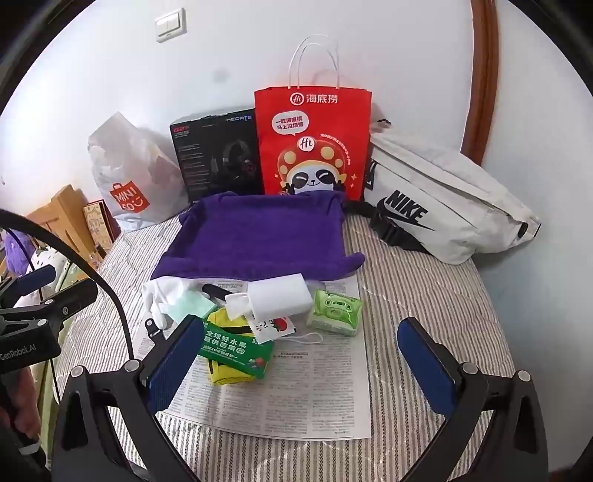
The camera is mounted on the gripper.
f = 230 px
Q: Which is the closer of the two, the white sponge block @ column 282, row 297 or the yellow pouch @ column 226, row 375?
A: The closer one is the yellow pouch.
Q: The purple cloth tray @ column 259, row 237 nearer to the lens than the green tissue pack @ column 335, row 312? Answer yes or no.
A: No
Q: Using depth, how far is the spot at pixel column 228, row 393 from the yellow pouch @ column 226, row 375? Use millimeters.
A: Roughly 33 mm.
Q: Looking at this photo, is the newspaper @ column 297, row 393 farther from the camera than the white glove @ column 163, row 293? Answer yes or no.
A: No
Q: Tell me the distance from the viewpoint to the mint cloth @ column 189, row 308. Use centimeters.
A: Looks like 32.2 cm.
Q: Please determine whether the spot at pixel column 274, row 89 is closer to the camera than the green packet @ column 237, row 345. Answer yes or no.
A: No
